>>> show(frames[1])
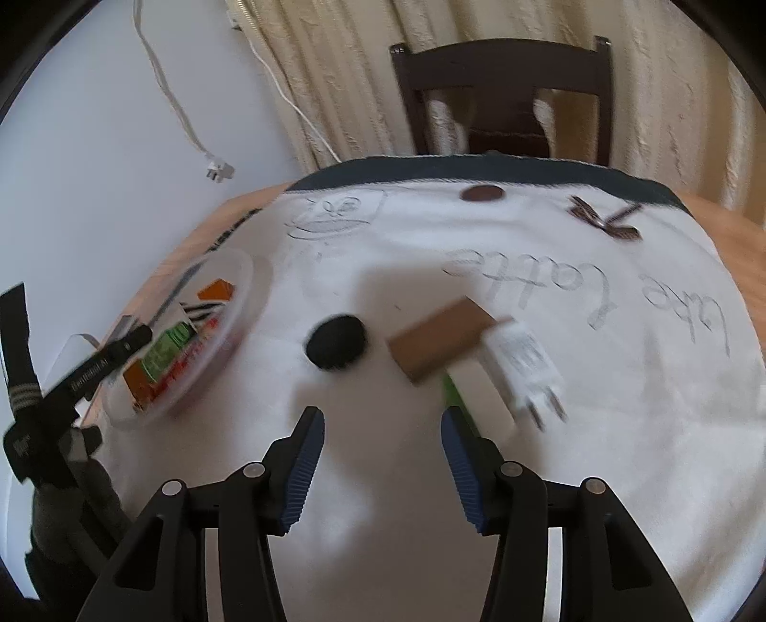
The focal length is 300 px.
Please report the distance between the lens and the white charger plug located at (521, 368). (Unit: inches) around 5.1 inches
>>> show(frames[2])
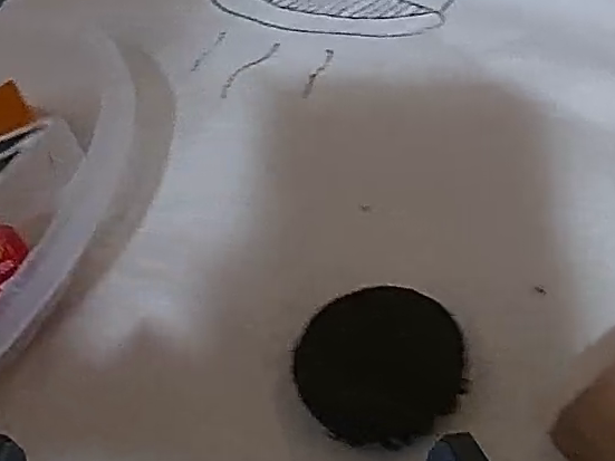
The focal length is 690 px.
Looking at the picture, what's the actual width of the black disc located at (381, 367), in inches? around 1.6 inches
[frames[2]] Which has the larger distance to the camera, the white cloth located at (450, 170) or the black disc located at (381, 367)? the white cloth
